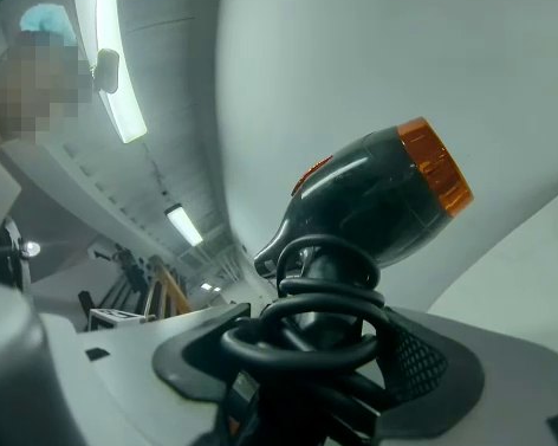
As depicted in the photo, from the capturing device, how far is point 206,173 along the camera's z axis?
2290mm

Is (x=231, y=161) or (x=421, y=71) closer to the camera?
(x=421, y=71)

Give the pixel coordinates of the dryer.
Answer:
(380,204)

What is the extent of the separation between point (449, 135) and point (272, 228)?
4.614 feet

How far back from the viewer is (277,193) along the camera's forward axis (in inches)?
45.13

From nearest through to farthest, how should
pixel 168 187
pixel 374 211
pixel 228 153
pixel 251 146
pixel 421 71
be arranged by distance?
pixel 374 211
pixel 421 71
pixel 251 146
pixel 228 153
pixel 168 187

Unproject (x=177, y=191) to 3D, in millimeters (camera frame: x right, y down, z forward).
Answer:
(-1297, -400, 2192)

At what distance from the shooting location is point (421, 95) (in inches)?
11.08

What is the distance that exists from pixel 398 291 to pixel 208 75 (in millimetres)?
1753

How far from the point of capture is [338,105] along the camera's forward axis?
1.587ft

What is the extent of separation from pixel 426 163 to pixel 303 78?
25.53 inches

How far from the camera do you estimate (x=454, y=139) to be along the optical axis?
0.269 metres

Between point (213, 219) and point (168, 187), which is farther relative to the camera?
point (213, 219)

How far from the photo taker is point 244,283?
5.383 m

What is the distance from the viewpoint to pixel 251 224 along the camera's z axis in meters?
2.067

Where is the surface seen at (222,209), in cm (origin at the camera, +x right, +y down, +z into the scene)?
(-92.0, -21.1, 293.1)

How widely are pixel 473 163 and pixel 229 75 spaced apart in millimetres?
1170

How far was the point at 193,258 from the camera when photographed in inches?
145.57
